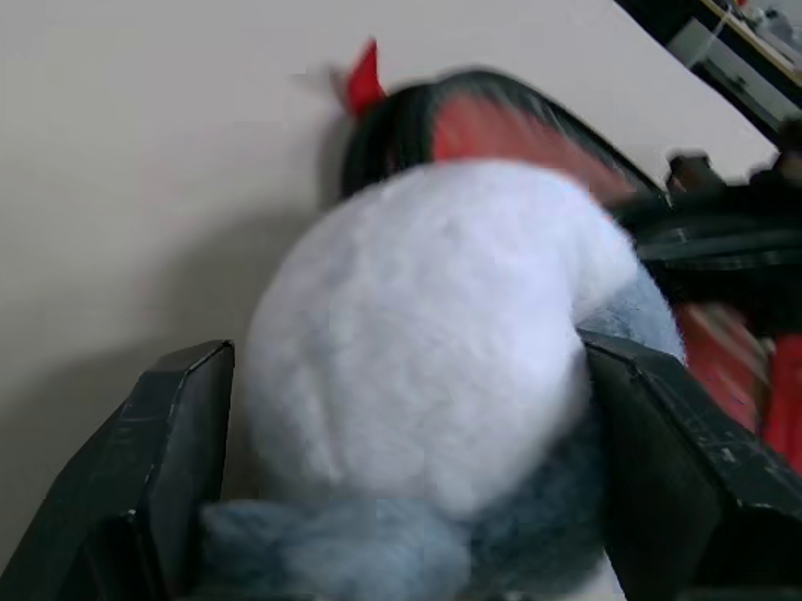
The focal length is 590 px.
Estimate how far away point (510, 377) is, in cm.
7.6
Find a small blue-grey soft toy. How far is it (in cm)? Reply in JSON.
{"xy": [426, 420], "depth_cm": 7.4}
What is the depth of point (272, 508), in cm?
7.3
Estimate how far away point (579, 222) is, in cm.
10.2
